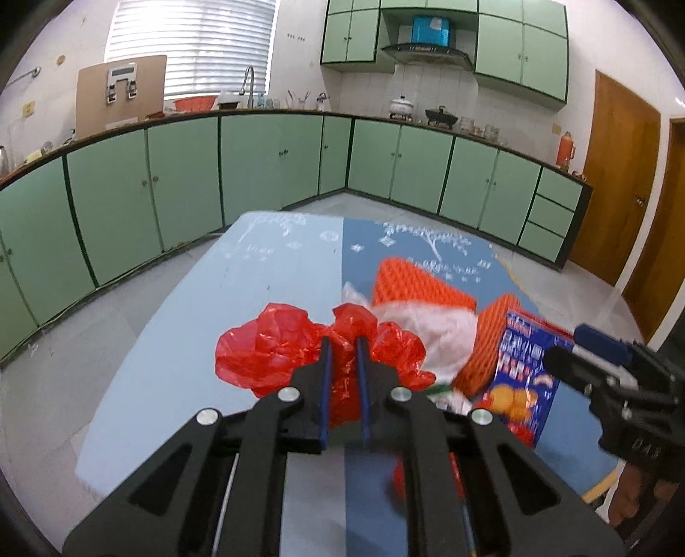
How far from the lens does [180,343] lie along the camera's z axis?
0.773 ft

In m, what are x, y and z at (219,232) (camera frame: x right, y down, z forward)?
(-0.784, -0.304, 1.497)

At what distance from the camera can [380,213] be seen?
6.962 ft

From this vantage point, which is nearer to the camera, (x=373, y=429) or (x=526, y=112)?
(x=373, y=429)

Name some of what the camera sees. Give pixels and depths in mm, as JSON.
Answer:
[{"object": "crumpled red plastic bag", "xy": [265, 347], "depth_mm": 119}]

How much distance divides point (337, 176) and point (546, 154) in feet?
6.75

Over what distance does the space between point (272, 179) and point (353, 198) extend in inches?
36.31

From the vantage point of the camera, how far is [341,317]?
0.388 ft

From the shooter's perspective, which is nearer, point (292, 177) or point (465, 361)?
point (465, 361)

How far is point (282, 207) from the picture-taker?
1.88 m

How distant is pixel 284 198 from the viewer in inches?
73.21

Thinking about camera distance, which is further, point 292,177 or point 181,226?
point 292,177

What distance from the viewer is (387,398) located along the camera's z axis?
7.6 cm

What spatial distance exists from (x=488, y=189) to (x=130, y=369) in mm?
2226

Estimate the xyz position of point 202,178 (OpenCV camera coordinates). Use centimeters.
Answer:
(-79.0, -57.5, 122.8)

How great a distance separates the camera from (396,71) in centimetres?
209.7

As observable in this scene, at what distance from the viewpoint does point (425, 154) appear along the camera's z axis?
192.4cm

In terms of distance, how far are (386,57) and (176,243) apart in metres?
2.48
